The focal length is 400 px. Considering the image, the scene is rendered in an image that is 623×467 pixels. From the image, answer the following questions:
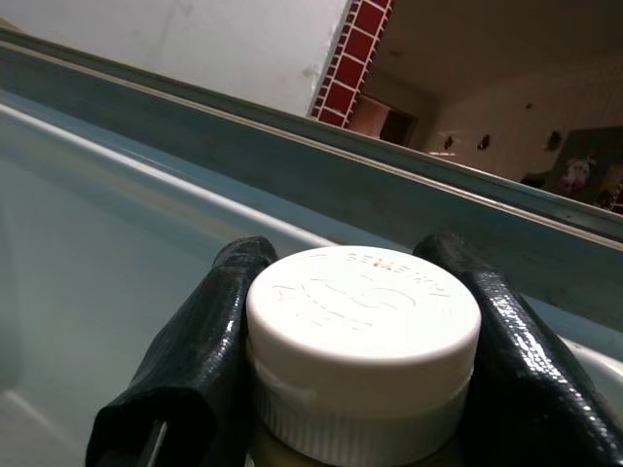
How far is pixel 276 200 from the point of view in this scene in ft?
0.643

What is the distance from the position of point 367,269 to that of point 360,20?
0.978 m

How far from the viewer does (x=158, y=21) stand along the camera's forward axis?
2.792 feet

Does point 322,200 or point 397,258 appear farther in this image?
point 322,200

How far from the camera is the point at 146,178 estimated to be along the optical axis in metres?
0.190

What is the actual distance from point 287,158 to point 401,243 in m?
0.068

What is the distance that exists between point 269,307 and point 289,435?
0.019 m

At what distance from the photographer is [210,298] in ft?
0.220

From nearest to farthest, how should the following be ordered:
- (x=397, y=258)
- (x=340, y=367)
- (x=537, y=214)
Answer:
(x=340, y=367)
(x=397, y=258)
(x=537, y=214)

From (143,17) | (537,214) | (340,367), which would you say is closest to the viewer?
(340,367)

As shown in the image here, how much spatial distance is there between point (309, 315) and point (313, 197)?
134 millimetres

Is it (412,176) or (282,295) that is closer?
(282,295)

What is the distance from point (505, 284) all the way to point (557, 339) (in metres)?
0.013

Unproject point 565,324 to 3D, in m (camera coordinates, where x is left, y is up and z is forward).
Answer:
(-0.099, -0.037, 0.151)

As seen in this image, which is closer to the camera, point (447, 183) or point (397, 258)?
point (397, 258)

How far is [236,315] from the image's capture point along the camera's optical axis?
0.210ft

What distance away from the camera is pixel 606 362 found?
12.3cm

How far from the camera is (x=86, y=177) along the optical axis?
208mm

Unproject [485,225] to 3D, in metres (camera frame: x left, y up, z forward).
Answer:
(-0.073, 0.001, 0.164)

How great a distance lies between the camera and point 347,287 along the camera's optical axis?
67 millimetres

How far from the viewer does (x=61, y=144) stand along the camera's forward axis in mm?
213

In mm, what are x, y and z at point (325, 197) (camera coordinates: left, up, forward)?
(-7, 15, 188)

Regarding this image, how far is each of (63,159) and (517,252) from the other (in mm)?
233
